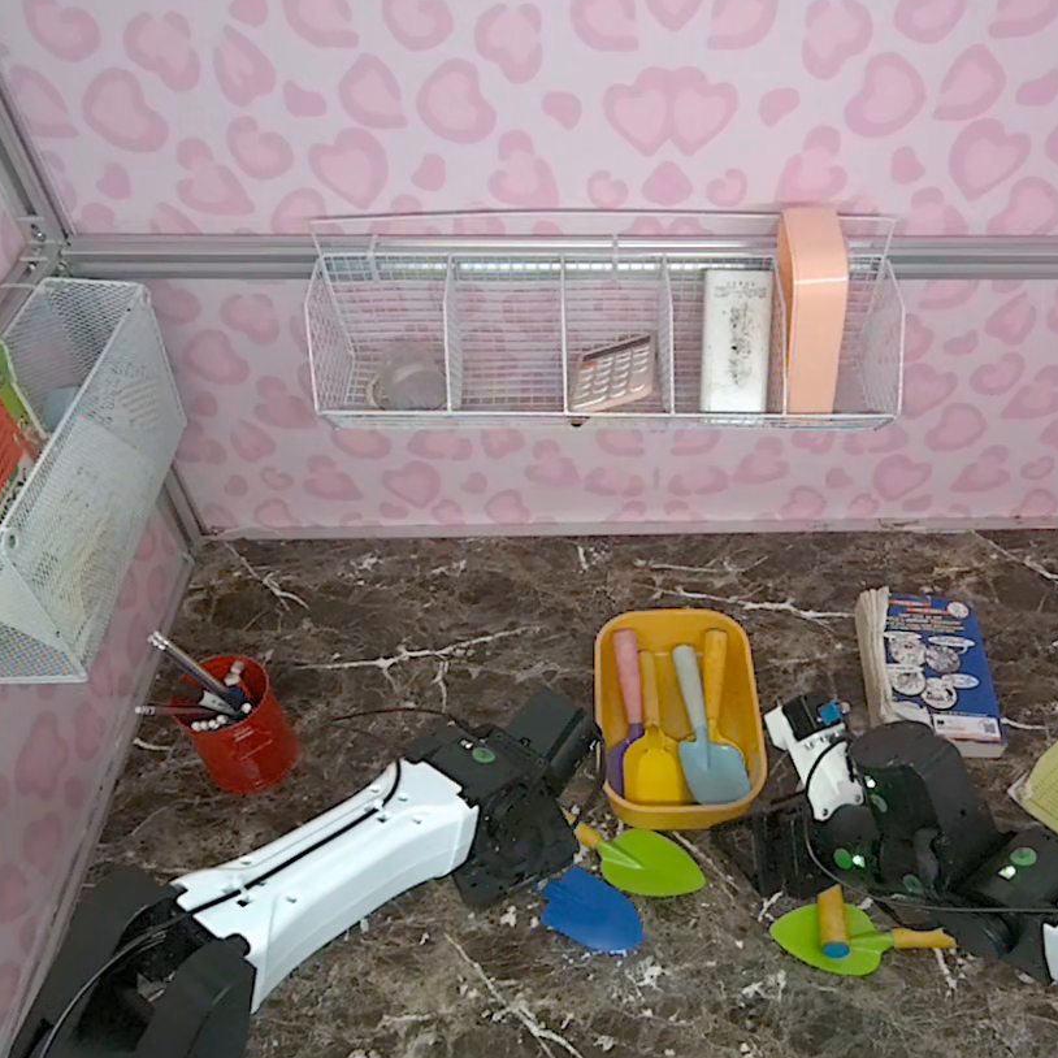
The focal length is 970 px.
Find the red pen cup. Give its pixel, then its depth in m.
(225, 702), 0.971 m
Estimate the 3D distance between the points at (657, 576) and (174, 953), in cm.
79.1
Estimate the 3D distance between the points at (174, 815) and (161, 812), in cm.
1.4
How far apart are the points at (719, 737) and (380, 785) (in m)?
0.511
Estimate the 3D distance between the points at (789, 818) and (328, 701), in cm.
57.4
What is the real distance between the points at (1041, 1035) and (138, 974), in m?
0.729
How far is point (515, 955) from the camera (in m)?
0.892
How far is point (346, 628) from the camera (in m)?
1.141
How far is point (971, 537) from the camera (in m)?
1.231
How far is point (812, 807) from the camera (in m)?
0.724
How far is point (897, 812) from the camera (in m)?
0.643
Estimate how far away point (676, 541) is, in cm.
123.1
